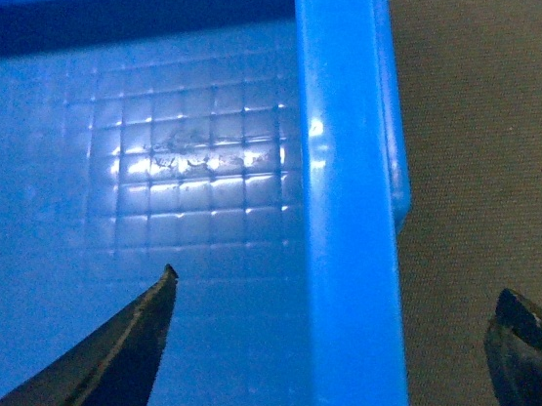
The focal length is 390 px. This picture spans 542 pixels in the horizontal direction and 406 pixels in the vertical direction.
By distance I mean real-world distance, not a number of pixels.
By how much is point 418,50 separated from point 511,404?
22.2cm

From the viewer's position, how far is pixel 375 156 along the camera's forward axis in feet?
0.222

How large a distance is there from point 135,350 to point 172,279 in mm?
21

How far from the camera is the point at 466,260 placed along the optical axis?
213 mm

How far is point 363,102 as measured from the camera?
0.070 meters

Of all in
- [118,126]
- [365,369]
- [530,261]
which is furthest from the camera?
[118,126]

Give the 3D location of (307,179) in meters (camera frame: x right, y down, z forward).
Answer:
(0.006, -0.004, 0.070)

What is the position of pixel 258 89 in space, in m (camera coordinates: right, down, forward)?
(-0.008, -0.072, 0.246)

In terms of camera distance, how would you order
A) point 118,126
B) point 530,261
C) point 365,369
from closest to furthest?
point 365,369 < point 530,261 < point 118,126

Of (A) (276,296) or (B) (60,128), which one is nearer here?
(A) (276,296)

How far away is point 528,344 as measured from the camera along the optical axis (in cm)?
8.2

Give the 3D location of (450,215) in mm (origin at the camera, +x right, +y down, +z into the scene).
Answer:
(104, 7, 221)

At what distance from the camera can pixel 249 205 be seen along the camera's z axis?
0.233m

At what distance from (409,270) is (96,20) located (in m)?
0.270

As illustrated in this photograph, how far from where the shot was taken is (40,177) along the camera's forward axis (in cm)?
26.5

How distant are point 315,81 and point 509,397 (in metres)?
0.083

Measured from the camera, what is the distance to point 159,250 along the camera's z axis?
238mm

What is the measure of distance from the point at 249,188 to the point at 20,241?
153 millimetres

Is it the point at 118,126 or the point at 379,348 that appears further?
the point at 118,126

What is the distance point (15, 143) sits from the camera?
27.3cm

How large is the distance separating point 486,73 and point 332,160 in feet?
0.748

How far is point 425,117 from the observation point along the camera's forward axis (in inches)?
9.52

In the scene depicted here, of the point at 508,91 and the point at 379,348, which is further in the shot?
the point at 508,91
